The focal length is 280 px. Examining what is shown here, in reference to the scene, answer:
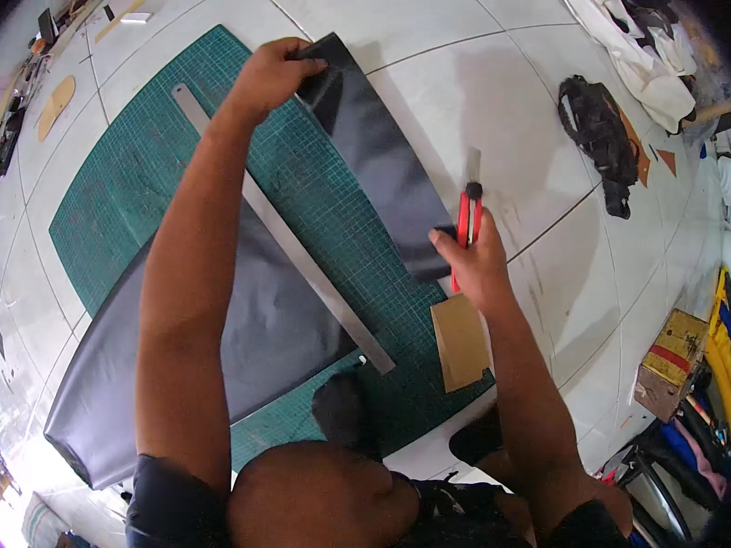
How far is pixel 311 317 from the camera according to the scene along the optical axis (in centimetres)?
42.4

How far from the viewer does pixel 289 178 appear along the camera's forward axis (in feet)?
1.274

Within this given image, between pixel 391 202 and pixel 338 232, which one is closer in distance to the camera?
pixel 391 202

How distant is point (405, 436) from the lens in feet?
1.631

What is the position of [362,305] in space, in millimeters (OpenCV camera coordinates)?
(-4, 49, 436)

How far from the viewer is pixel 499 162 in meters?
0.419

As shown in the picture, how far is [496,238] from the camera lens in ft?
0.990

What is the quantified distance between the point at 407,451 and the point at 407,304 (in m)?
0.483

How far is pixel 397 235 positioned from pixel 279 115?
26.1 cm

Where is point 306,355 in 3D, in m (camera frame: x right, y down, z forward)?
(-0.095, 0.133, 0.438)

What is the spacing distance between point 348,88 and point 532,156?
35.8cm

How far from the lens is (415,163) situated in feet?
1.045

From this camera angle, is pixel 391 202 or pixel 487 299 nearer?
pixel 487 299

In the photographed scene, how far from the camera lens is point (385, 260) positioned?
0.428m

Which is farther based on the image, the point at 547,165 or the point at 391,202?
the point at 547,165

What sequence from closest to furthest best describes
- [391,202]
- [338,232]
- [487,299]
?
[487,299], [391,202], [338,232]

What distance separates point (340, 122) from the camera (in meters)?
0.303

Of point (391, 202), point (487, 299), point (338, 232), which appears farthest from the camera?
point (338, 232)

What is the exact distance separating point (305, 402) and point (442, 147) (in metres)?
0.497

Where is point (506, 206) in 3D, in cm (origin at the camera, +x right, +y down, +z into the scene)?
(24.6, -11.8, 43.7)

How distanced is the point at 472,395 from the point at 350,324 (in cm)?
30.5

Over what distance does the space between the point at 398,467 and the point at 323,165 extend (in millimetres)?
772

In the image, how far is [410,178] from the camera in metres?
0.323
